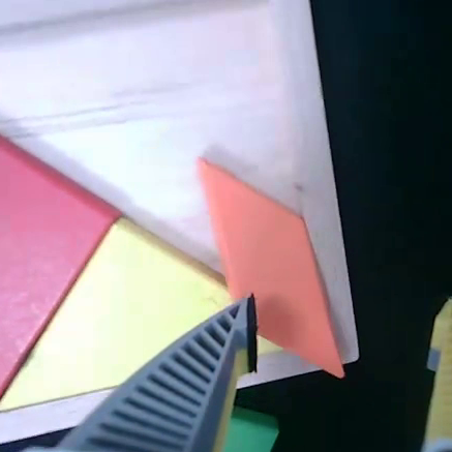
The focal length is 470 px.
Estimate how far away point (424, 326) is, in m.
0.16
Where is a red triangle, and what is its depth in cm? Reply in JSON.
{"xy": [24, 238], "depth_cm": 12.8}
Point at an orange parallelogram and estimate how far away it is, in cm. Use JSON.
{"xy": [272, 268], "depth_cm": 14.3}
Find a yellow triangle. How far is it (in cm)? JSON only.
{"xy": [117, 320], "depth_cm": 14.0}
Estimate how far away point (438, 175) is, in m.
0.15
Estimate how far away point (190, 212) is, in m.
0.14
